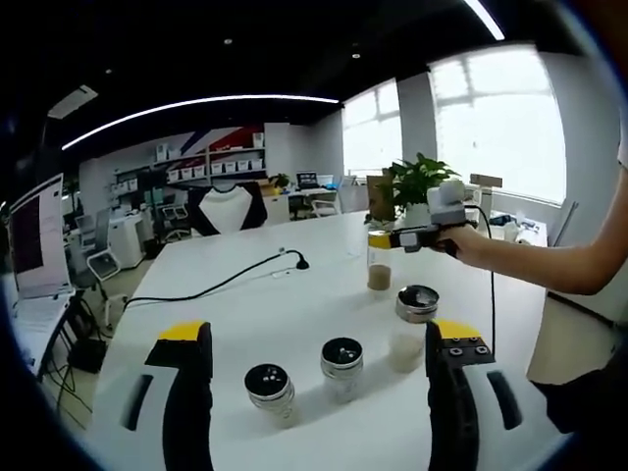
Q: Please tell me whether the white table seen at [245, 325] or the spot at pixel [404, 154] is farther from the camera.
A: spot at pixel [404, 154]
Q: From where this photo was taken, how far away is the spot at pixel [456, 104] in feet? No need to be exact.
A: 6
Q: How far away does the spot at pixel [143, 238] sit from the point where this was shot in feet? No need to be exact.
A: 9
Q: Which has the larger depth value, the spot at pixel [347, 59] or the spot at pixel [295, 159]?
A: spot at pixel [295, 159]
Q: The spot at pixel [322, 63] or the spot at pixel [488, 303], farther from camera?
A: spot at pixel [322, 63]
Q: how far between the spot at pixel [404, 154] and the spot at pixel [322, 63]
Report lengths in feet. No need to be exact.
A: 7
